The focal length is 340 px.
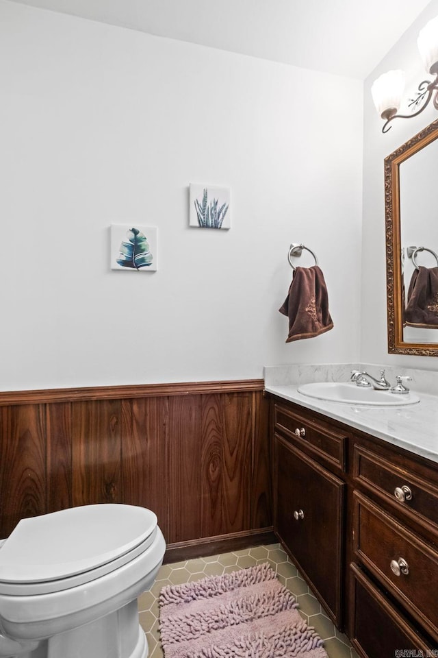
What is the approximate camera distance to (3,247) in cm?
141

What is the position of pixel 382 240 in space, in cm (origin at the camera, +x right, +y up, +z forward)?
(84, 46, 174)

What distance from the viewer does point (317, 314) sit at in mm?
1638

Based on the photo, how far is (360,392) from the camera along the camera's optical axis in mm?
1561

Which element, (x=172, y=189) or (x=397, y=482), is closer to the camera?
(x=397, y=482)

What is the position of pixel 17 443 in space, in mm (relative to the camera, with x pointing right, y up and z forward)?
(-841, -476, 1415)

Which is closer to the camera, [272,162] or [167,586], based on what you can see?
[167,586]

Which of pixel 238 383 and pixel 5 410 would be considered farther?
pixel 238 383

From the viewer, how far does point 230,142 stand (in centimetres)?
167

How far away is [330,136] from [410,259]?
2.70 ft

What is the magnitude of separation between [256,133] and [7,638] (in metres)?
2.17

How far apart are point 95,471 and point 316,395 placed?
1.02 meters

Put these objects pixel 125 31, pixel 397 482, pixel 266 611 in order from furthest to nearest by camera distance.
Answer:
pixel 125 31
pixel 266 611
pixel 397 482

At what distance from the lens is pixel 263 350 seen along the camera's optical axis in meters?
1.73

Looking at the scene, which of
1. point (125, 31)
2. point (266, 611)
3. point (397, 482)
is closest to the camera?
point (397, 482)

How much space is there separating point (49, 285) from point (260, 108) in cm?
135

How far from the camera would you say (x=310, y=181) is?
5.90 ft

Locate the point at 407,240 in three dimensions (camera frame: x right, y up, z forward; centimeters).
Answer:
(87, 40, 156)

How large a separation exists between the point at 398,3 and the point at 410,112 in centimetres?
43

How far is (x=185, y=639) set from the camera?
3.84 ft

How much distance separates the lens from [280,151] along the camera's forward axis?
1.75 metres

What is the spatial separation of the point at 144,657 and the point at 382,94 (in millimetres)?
2267

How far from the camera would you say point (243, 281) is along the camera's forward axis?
1697mm
